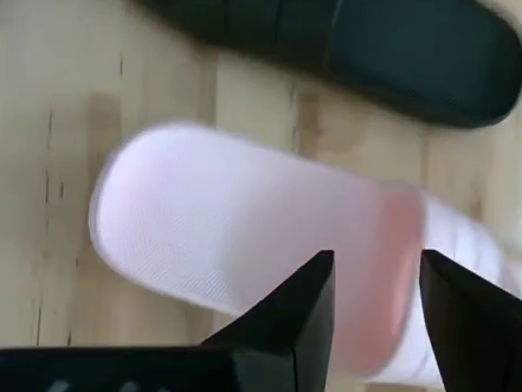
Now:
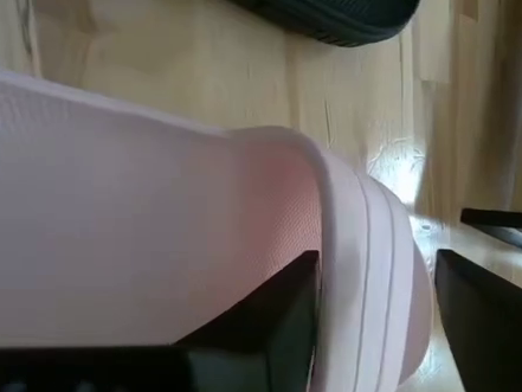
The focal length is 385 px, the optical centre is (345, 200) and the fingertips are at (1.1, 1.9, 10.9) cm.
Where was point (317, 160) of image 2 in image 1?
[422, 207]
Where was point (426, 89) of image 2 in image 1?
out of view
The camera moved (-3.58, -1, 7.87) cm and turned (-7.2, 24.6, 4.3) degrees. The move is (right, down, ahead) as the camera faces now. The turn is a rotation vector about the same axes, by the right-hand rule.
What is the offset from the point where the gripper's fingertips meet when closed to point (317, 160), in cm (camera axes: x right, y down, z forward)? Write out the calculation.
In image 1: (422, 207)
Lens distortion: small
With the camera's turn undone = (422, 207) rotated by (7.2, -24.6, -4.3) degrees = (252, 158)
Parallax in x = 252 - 317 = -65 px
Pixels from centre = 252 - 345 = -93 px
Depth = (focal length × move right - pixels from centre × move ahead) / parallax = (385 × (-3.58) - (-93) × 7.87) / (-65) = (-1378.3 - (-731.91)) / (-65) = -646.39 / (-65) = 9.9 cm
Right of the camera = (x - centre x) × depth / focal length = (317 - 345) × 9.9 / 385 = -0.7 cm
Down from the camera = (y - centre y) × depth / focal length = (160 - 200) × 9.9 / 385 = -1.0 cm
Offset = (right, down, depth) - fingertips = (-0.7, -1.0, 9.9) - (1.1, 1.9, 10.9) = (-1.8, -2.9, -1.0) cm
Would the fingertips close on that exact spot? no
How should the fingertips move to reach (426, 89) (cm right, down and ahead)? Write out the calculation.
In image 1: out of view, so can't triangulate
Depth ≈ 23.6 cm
Right of the camera = (x - centre x) × depth / focal length = (426 - 345) × 23.6 / 385 = 5.0 cm
Down from the camera = (y - centre y) × depth / focal length = (89 - 200) × 23.6 / 385 = -6.8 cm
Offset = (right, down, depth) - fingertips = (5.0, -6.8, 23.6) - (1.1, 1.9, 10.9) = (3.9, -8.7, 12.7) cm
Would the fingertips close on that exact spot? no
